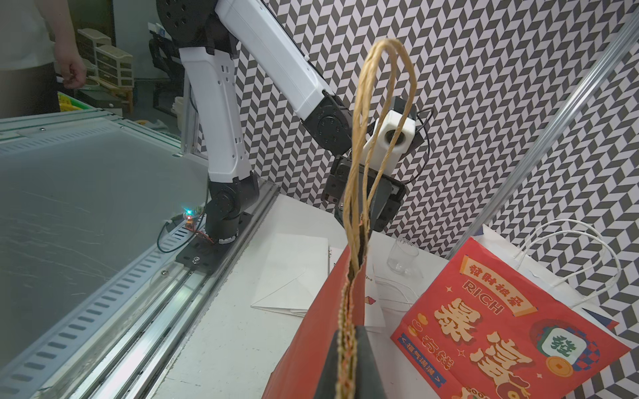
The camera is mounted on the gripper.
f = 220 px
Camera-to-surface at (246, 87) range? Tell me briefly. Roughly 63.2 cm.
As seen in the photo, which lies farther from the camera: the surface at (551, 247) or the surface at (544, 330)? Answer in a sentence. It's the surface at (551, 247).
Tell me the distance from the viewpoint to the surface at (532, 44). Answer in a sentence. It's roughly 57.2 cm from the lens.
